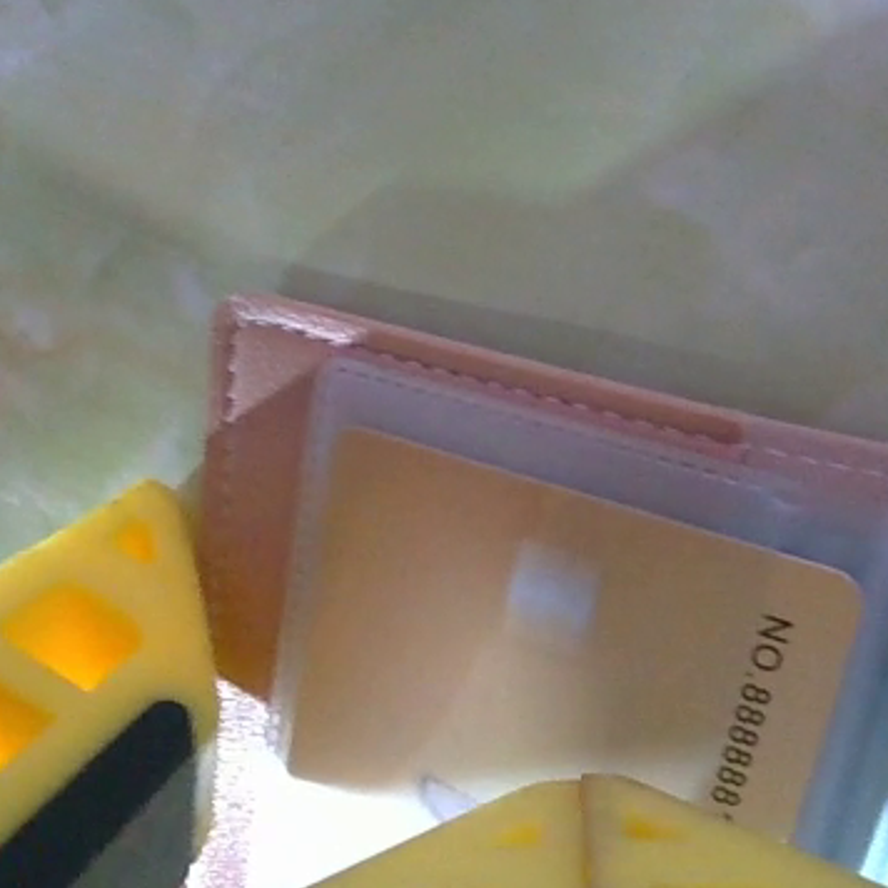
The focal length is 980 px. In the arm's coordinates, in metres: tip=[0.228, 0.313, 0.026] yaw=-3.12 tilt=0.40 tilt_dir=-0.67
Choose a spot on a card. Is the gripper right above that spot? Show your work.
Card: pixel (502, 629)
Spot straight below the gripper: (618, 761)
Gap right in the image: about -0.013 m
Gap up in the image: about 0.013 m
Image right, in the arm's axes = (cos(yaw), sin(yaw)) = (cos(-3.12), sin(-3.12)) = (-1.000, -0.022)
Image up, in the arm's axes = (-sin(yaw), cos(yaw)) = (0.022, -1.000)
Move = gap right * image right + gap up * image up = -0.013 * (-1.000, -0.022) + 0.013 * (0.022, -1.000) = (0.013, -0.013) m
Goal = tip + move = (0.228, 0.313) + (0.013, -0.013) = (0.241, 0.300) m
Distance to move = sqrt(0.013^2 + (-0.013)^2) = 0.018 m
Lined up (within 0.02 m)? 0.018 < 0.02, so yes
